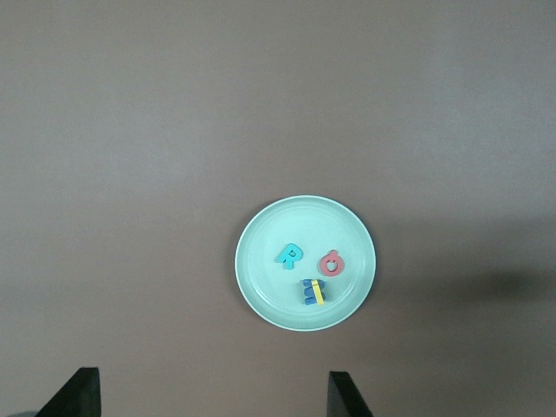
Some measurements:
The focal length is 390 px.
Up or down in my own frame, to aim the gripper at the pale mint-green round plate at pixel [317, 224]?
up
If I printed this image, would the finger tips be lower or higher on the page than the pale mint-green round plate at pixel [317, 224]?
lower
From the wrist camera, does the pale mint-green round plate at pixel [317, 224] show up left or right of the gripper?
right
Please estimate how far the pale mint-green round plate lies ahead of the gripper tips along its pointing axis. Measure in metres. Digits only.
0.406
